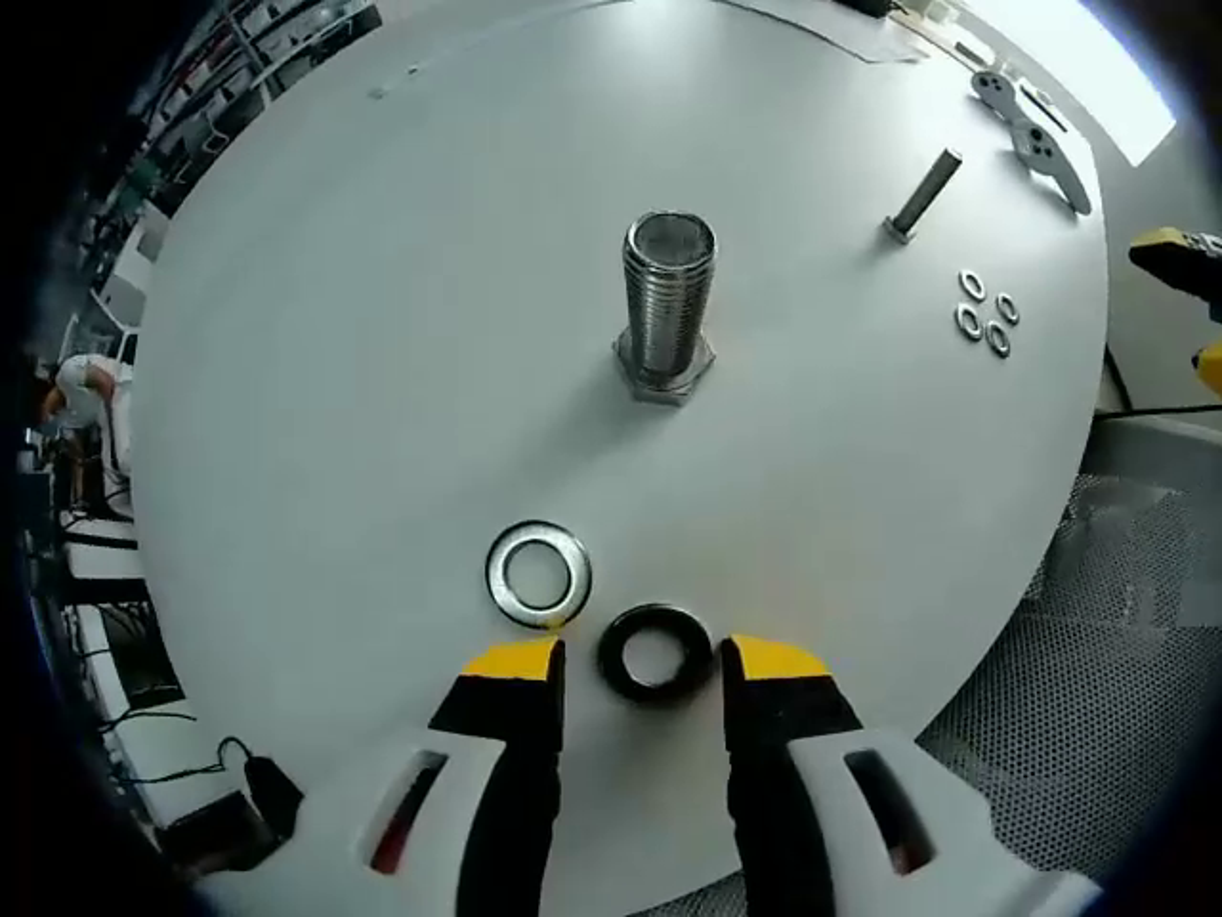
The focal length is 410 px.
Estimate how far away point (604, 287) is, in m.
0.144
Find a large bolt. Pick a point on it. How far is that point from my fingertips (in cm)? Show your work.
Where the fingertips would meet: at (630, 620), depth ≈ 12.4 cm
Large bolt: at (663, 352), depth ≈ 10.9 cm
Ahead = object depth - fingertip depth = 10.9 - 12.4 = -1.5 cm
Right of the fingertips ≈ 0.9 cm
Down from the fingertips ≈ -8.1 cm
Distance = sqrt(ahead^2 + right^2 + down^2) = sqrt((-1.5)^2 + 0.9^2 + (-8.1)^2) = 8.3 cm
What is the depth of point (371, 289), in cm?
14.9
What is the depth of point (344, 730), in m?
0.119
